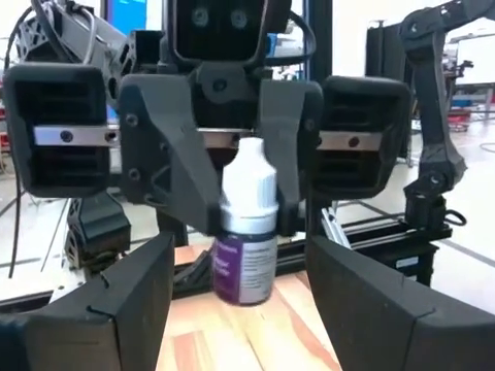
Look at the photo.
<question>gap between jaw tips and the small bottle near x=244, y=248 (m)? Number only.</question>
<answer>0.020</answer>
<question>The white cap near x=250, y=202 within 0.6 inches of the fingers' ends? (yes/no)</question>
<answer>No.</answer>
